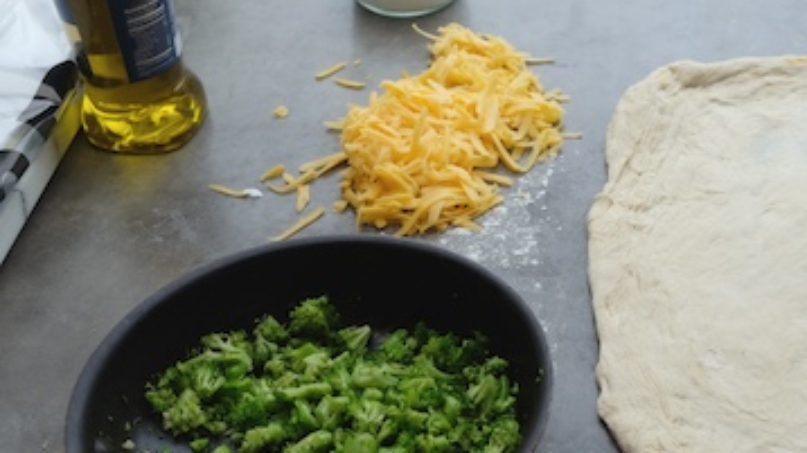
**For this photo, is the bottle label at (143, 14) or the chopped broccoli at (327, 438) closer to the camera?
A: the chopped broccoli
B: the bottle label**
A

